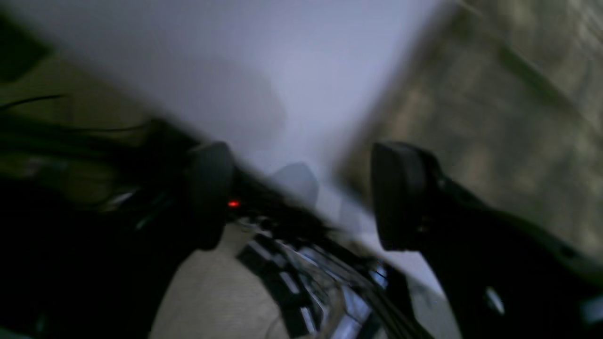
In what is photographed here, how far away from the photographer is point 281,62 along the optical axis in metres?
0.159

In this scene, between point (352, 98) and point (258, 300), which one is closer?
point (352, 98)

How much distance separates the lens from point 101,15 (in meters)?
0.155

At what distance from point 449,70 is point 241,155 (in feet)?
0.477

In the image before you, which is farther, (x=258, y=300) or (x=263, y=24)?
(x=258, y=300)

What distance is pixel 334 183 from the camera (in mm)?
159

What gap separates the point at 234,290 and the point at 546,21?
37.20 inches

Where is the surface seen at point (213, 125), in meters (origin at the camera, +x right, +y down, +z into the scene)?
(-0.056, -0.028, 0.155)

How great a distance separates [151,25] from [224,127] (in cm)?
7.8

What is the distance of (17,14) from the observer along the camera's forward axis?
0.499 ft

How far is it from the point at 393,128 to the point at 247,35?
4.28 inches

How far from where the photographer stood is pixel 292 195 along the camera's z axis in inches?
6.18

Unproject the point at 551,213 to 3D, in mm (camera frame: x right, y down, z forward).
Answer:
(168, 28, 173)

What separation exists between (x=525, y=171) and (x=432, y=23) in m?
0.118

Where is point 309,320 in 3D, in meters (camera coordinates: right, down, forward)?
(0.008, 0.484, 0.830)

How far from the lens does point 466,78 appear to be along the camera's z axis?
0.559 ft

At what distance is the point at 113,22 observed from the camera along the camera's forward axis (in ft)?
0.509

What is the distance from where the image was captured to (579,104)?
17.7cm

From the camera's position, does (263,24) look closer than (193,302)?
Yes

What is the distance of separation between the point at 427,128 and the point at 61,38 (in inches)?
9.28

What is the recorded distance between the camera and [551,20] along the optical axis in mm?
173
